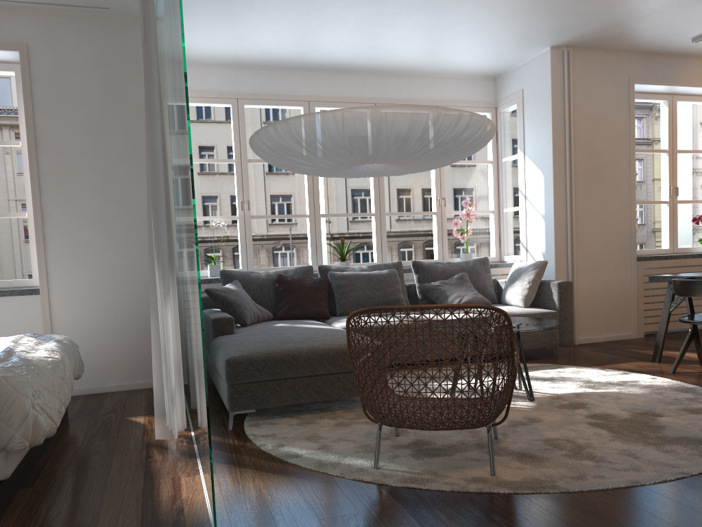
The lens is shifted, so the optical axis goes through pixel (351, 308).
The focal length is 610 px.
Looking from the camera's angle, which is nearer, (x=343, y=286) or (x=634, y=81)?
(x=343, y=286)

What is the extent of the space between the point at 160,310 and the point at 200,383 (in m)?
0.87

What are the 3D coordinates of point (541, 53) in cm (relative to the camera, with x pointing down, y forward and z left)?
(-242, 573, -180)

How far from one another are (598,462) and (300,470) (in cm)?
126

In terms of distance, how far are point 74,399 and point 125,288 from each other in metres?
0.89

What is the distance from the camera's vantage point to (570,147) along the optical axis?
572cm

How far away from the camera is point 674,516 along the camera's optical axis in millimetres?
2018

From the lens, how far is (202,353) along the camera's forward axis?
2.01 m

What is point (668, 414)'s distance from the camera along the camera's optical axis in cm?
323

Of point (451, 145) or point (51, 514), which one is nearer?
point (51, 514)

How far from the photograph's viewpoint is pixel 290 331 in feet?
13.7

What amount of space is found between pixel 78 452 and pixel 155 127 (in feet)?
5.47

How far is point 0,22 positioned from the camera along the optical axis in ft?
13.9

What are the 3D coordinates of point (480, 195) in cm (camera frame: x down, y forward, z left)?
(-1006, 5393, -1156)

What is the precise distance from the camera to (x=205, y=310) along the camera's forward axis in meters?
5.03

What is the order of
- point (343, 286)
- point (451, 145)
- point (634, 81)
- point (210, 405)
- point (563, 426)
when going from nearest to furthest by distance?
point (563, 426) < point (451, 145) < point (210, 405) < point (343, 286) < point (634, 81)

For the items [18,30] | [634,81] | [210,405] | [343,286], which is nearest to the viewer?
[210,405]

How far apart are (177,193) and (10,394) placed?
4.29 ft

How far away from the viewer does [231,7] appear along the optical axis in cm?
444

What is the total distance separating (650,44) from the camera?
5682 millimetres

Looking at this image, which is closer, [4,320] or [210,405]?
[210,405]

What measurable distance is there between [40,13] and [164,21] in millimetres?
1857

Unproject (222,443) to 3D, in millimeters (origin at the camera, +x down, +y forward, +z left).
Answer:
(688, 3105, 658)
